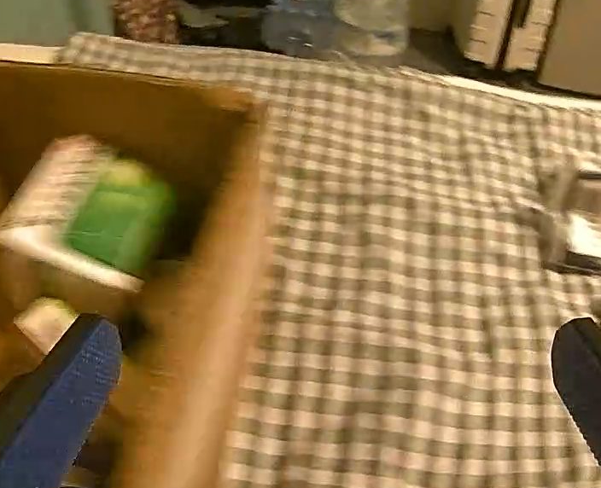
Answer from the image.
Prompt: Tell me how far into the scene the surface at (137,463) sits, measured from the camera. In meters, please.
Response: 0.151 m

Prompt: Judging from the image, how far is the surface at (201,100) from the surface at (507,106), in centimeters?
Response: 34.5 cm

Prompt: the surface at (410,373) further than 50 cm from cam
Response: no

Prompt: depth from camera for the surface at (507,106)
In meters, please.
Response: 0.483 m

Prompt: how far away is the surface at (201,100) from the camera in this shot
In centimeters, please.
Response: 26.4 cm

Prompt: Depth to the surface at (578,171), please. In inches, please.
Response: 14.3 in

